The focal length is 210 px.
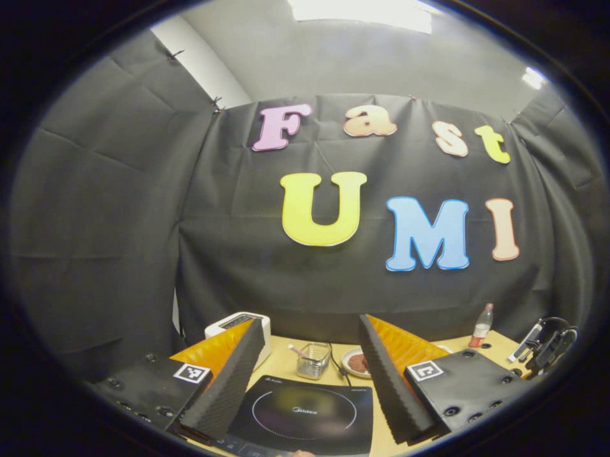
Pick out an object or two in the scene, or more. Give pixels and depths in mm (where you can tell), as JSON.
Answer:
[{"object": "table", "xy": [287, 362], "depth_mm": 560}, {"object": "induction cooktop", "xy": [304, 416]}]

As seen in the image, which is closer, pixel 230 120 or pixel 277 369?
pixel 277 369

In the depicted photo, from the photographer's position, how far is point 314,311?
2.459ft

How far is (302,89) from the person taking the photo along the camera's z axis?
2.28m

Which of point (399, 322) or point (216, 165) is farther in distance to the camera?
point (216, 165)

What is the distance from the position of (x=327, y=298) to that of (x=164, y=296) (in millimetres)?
710

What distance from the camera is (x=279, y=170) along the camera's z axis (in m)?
0.90

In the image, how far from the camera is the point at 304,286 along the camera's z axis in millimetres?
767

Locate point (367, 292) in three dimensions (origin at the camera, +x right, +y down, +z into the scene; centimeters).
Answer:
(24.0, 27.8, 71.8)

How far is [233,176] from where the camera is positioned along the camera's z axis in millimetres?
931

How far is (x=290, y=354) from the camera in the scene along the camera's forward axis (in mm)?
612

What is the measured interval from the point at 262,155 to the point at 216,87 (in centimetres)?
189.9

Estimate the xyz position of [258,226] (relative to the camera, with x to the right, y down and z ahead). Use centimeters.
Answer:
(-19.2, -1.1, 83.2)

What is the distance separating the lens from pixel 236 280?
811 mm

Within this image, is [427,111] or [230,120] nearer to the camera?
[427,111]

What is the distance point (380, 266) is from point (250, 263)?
51.9 cm

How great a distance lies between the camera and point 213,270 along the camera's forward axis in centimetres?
83.0

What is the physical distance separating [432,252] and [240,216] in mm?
823
